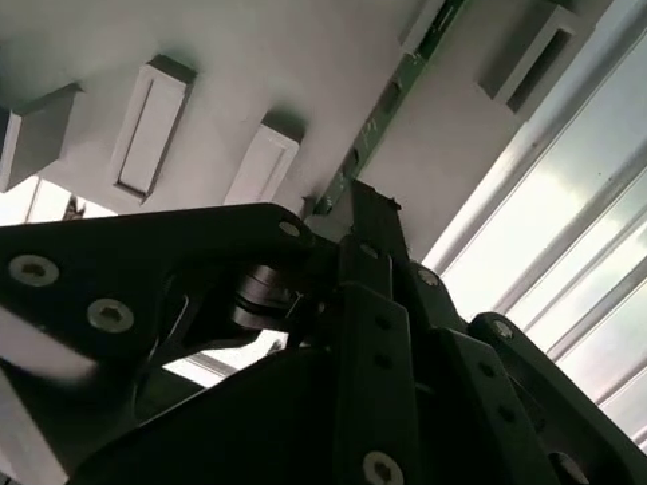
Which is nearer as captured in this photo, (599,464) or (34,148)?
(599,464)

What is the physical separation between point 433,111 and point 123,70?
4.77 inches

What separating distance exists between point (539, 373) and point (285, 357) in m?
0.057

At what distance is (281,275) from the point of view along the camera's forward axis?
0.115 metres

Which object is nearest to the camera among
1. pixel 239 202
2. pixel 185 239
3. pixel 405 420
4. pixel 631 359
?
pixel 405 420

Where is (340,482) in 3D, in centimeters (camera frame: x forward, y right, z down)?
(6.0, 0.2, 2.7)

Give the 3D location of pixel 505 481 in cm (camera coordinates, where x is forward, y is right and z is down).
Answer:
(7.1, 2.5, 3.2)

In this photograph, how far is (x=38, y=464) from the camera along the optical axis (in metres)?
0.067

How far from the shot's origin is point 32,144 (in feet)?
0.648

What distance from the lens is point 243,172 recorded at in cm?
21.4

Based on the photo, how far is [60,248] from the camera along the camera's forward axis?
8.1 centimetres

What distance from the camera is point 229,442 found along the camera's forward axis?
0.069 meters

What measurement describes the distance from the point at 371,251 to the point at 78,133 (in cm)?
15.2

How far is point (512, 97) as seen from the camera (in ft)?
0.610

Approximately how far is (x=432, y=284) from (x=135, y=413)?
0.252 ft

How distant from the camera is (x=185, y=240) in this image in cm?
9.7

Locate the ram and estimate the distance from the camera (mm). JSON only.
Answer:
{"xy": [393, 93], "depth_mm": 198}

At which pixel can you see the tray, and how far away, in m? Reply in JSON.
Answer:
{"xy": [239, 35], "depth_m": 0.197}

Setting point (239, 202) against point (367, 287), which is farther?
point (239, 202)
